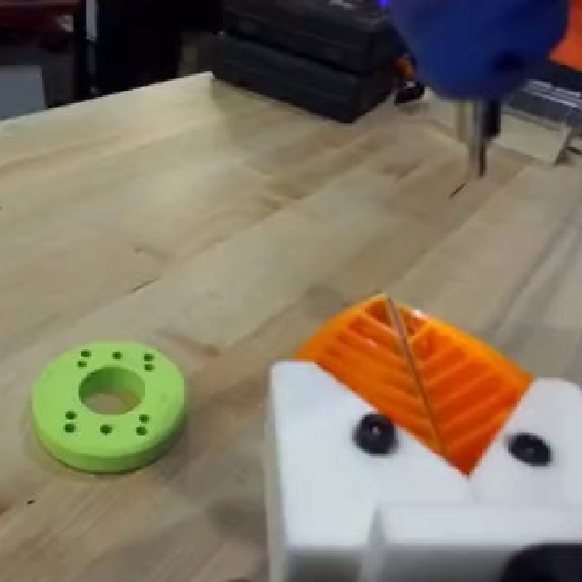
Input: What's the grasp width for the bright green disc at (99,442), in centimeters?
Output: about 8.4 centimeters
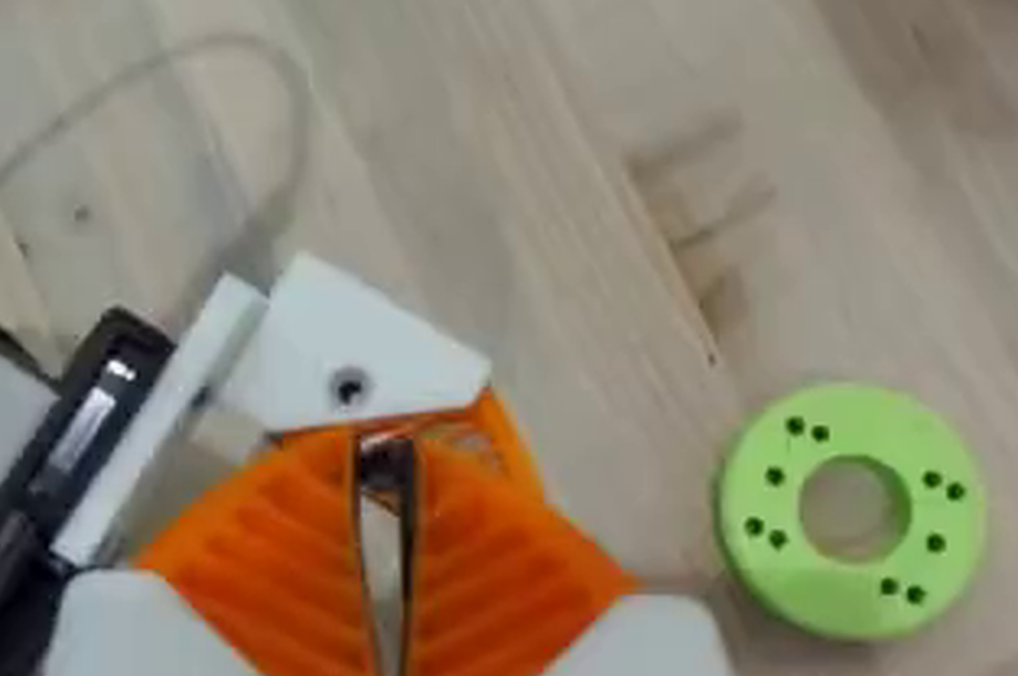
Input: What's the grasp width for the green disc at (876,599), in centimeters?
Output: about 8.8 centimeters
